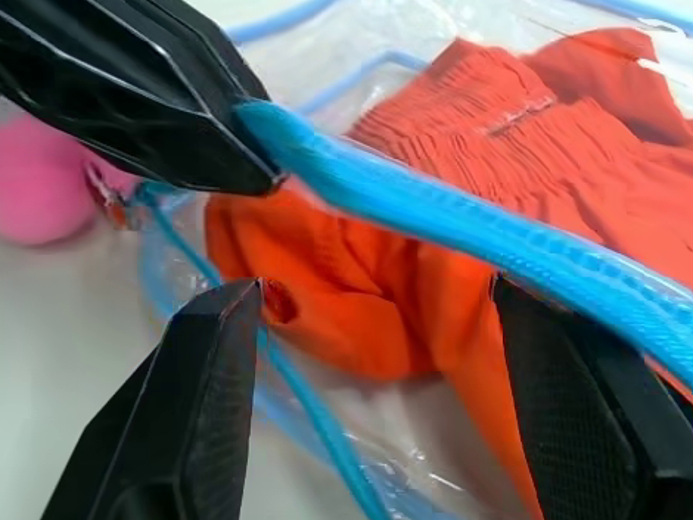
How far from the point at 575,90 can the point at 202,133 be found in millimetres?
172

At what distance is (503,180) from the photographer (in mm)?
183

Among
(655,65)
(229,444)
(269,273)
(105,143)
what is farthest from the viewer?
(655,65)

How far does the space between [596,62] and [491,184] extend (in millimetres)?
85

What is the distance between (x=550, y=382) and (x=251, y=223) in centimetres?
9.8

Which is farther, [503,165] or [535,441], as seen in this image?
[503,165]

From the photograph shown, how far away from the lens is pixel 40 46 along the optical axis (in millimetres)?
93

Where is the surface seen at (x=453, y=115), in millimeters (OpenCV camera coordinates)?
(36, -49, 197)

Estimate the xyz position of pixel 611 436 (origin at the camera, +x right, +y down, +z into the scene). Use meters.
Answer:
(0.028, 0.019, 0.062)

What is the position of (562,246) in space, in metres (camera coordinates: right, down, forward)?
(0.028, -0.002, 0.075)

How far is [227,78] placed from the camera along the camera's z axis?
0.10m

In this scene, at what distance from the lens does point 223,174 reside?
4.11 inches

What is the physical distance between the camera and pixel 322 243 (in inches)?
6.08

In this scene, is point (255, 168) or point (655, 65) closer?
point (255, 168)

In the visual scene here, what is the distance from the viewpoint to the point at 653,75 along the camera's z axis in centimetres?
21.1

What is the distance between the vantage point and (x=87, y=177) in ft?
0.62

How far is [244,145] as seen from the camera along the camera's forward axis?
10.0 cm

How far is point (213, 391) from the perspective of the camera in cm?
6.9

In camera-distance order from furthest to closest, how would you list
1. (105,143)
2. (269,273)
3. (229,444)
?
1. (269,273)
2. (105,143)
3. (229,444)

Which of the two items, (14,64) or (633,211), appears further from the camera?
(633,211)

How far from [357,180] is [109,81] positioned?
46 mm

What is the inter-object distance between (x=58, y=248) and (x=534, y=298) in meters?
0.17

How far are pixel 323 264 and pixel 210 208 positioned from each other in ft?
0.12
